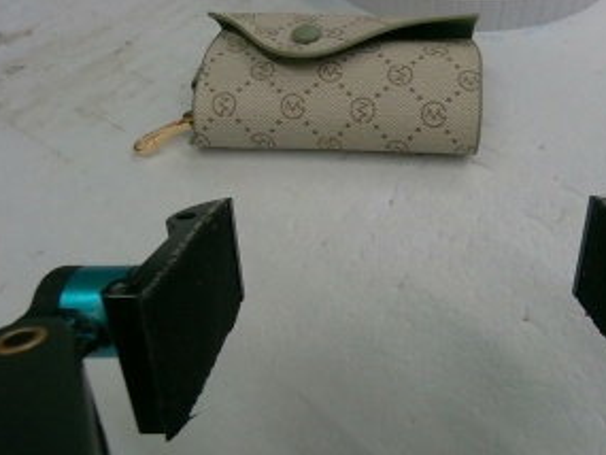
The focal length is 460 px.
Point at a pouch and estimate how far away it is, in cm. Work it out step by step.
Location: (313, 81)
Opposite edges: (194, 83), (481, 83)
Size in pixels = 481 − 194 = 287 px
True size ≈ 10.0 cm
Depth = focal length × true size / size in pixels = 460 × 10.0 / 287 = 16.0 cm
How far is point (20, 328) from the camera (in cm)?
6.6
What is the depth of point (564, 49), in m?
0.209
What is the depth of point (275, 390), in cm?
12.2
